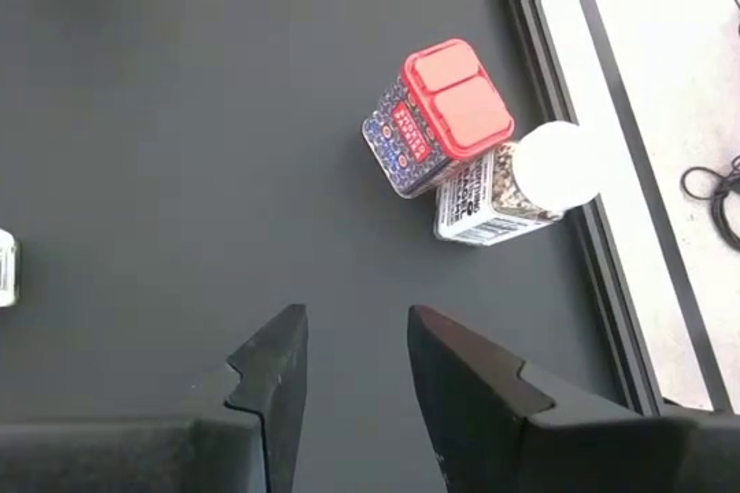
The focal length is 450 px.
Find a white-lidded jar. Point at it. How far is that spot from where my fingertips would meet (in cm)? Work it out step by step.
Where the fingertips would meet: pixel (356, 323), depth ≈ 10.9 cm
White-lidded jar: pixel (539, 177), depth ≈ 22.3 cm
Ahead = object depth − fingertip depth = 22.3 − 10.9 = 11.4 cm
Right of the fingertips ≈ 10.4 cm
Down from the fingertips ≈ -5.4 cm
Straight-line distance = √(ahead² + right² + down²) = √(11.4² + 10.4² + (-5.4)²) = 16.3 cm
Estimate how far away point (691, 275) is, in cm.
143.6
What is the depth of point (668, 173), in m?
1.502
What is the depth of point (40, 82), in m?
0.281
